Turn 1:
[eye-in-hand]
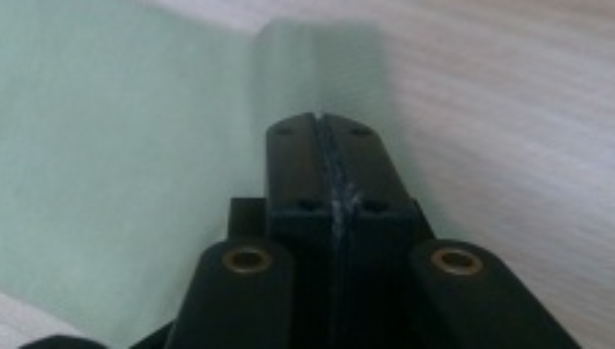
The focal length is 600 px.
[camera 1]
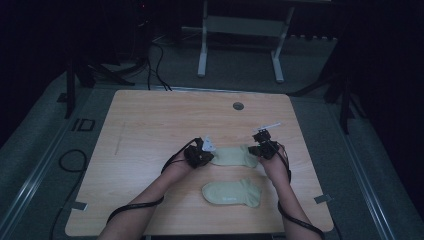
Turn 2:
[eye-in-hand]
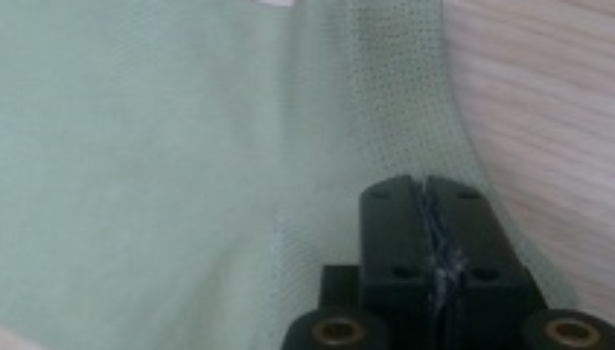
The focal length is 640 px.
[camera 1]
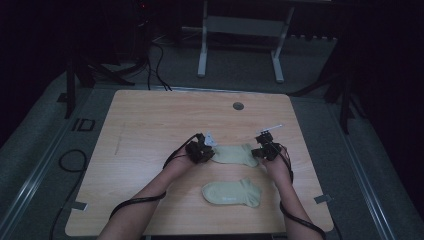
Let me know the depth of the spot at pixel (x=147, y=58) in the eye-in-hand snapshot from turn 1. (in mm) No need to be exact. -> 136 mm
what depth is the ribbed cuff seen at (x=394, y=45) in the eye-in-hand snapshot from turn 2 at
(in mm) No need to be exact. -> 102 mm
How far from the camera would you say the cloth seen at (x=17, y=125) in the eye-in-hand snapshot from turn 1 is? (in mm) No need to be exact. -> 133 mm
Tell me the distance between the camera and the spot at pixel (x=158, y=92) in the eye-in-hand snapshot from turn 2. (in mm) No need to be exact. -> 110 mm
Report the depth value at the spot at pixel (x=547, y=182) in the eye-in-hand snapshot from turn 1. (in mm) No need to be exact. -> 140 mm
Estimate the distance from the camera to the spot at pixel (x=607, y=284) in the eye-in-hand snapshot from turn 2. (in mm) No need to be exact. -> 109 mm
